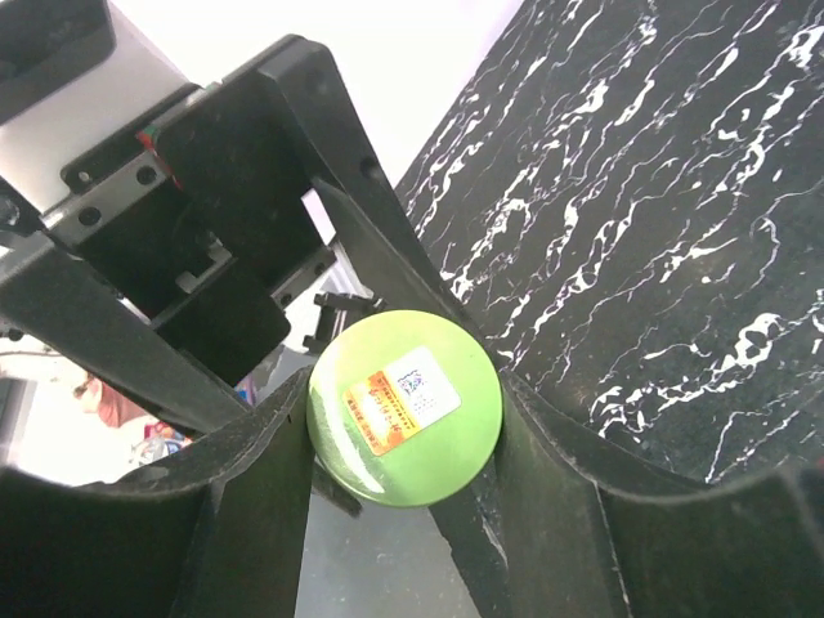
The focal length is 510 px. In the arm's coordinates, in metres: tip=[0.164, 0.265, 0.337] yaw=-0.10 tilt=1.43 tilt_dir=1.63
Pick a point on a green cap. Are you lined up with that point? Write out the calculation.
Green cap: pixel (404, 404)
Spot straight below the gripper: (407, 381)
Offset right in the image ≈ 0.015 m
Offset up in the image ≈ -0.015 m
Image right, in the arm's axes = (cos(yaw), sin(yaw)) = (cos(-0.10), sin(-0.10)) = (0.995, -0.100)
Image up, in the arm's axes = (-sin(yaw), cos(yaw)) = (0.100, 0.995)
Move = offset right × image right + offset up × image up = 0.015 × (0.995, -0.100) + (-0.015) × (0.100, 0.995) = (0.013, -0.016) m
Goal = tip + move = (0.164, 0.265) + (0.013, -0.016) = (0.177, 0.249) m
Distance to move = √(0.013² + (-0.016)²) = 0.021 m
Lined up (within 0.02 m)? 0.021 ≥ 0.02, so no
